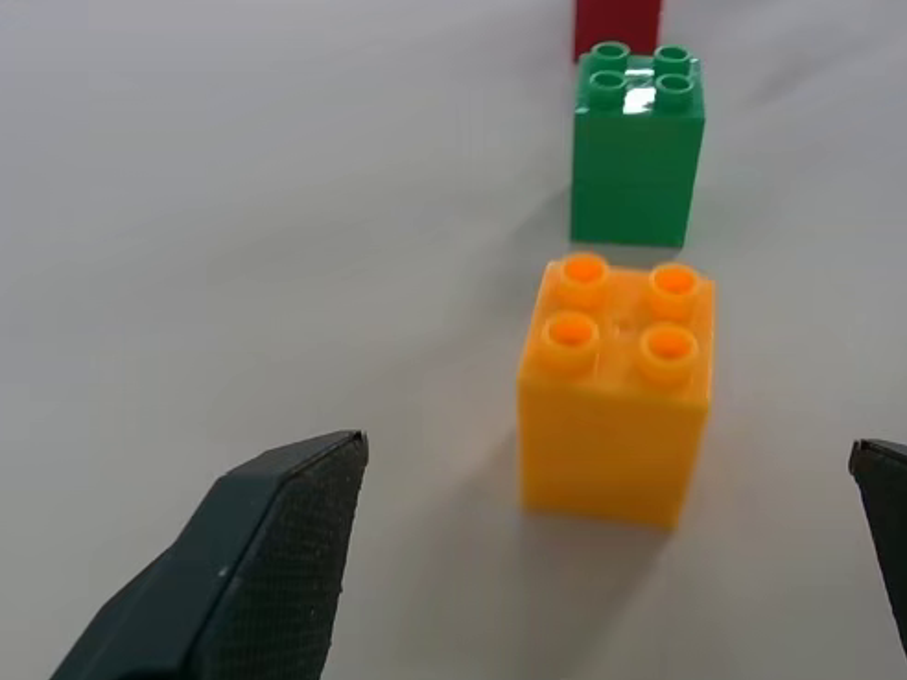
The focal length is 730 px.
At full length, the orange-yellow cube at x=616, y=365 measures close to 54mm.
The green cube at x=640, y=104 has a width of 36mm.
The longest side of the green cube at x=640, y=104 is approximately 55mm.
